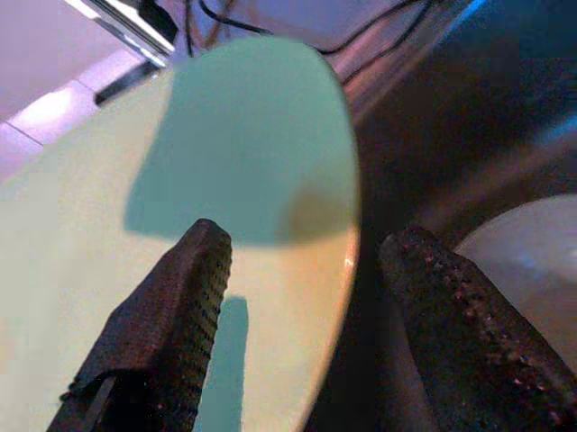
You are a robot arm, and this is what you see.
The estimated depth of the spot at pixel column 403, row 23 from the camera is 37.7 cm.
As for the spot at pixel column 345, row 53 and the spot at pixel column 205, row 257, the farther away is the spot at pixel column 345, row 53.
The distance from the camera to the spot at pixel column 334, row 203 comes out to 11.7 cm.
